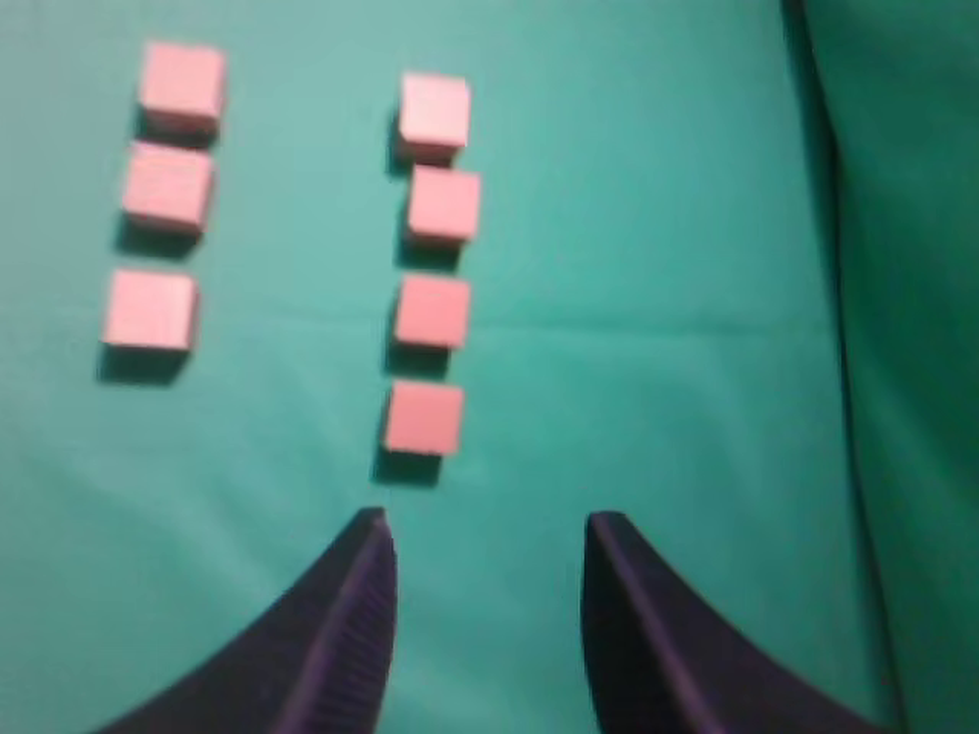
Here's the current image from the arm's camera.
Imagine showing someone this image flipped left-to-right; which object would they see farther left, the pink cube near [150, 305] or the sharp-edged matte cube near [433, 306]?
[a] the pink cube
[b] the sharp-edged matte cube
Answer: b
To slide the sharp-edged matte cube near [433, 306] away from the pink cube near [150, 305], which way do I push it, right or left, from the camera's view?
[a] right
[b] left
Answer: a
